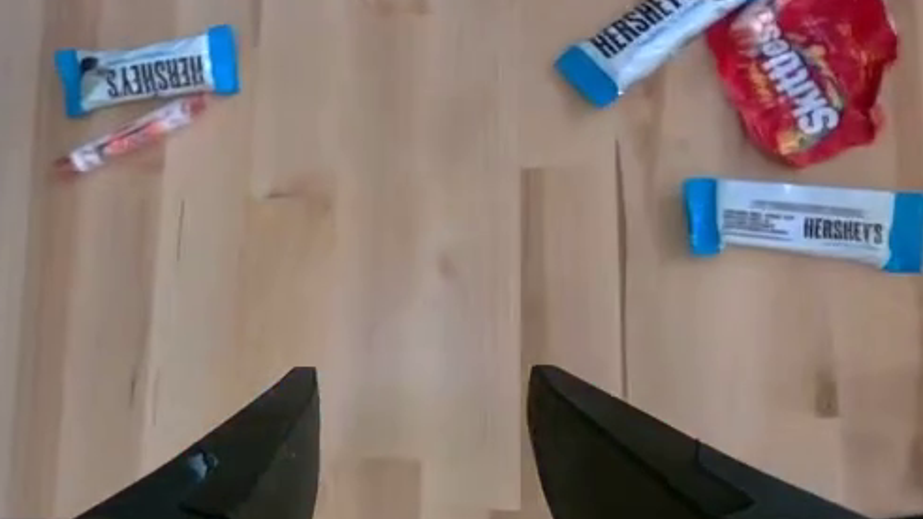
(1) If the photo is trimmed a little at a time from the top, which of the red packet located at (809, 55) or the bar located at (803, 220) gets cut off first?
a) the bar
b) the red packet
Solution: b)
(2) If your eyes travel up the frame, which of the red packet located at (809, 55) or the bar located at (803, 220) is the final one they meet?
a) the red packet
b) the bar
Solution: a)
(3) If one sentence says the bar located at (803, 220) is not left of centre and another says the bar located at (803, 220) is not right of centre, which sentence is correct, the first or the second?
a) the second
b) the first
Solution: b)
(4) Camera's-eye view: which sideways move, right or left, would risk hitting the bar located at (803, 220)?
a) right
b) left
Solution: a)
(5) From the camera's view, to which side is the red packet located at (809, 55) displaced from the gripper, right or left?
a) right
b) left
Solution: a)
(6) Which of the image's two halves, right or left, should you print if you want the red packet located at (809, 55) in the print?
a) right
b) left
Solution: a)
